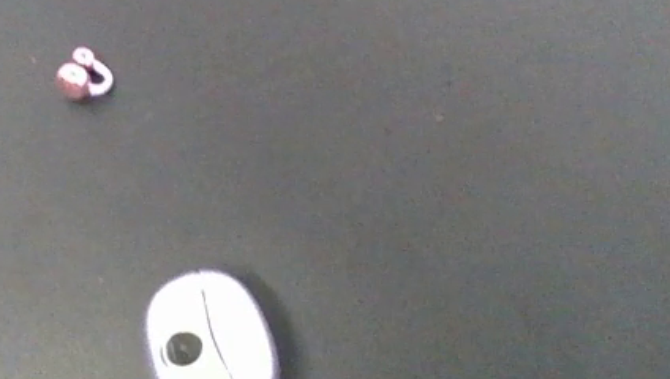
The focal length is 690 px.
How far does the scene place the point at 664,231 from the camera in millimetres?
306

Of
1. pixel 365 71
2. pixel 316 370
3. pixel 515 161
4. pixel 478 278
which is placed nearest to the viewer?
pixel 316 370

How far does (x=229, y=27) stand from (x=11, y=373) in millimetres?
201

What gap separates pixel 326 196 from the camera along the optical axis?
0.31 metres

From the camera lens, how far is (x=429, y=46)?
0.35m

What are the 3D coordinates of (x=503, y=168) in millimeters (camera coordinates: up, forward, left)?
(9, 318, -72)

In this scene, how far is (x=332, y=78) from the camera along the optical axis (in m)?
0.34

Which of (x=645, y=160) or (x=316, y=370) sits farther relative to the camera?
(x=645, y=160)

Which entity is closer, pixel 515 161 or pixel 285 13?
pixel 515 161

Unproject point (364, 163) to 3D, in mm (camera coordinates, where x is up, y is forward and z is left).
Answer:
(12, 318, -12)

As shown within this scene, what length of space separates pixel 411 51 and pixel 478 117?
0.160 ft

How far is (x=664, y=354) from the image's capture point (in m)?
0.28

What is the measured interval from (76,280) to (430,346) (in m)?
0.15

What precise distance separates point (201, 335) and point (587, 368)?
14.5cm

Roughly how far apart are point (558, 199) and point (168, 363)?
178 millimetres

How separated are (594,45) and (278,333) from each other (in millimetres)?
208

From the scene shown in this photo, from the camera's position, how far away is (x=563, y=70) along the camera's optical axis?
0.35 meters

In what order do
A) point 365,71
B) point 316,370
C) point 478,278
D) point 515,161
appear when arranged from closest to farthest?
point 316,370
point 478,278
point 515,161
point 365,71

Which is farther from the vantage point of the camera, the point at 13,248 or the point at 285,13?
the point at 285,13

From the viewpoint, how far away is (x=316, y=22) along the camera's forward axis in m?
0.36

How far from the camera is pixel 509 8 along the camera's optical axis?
14.35 inches

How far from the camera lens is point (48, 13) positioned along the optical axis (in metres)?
0.36

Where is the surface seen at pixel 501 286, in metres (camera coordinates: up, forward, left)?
(-0.039, 0.291, -0.065)
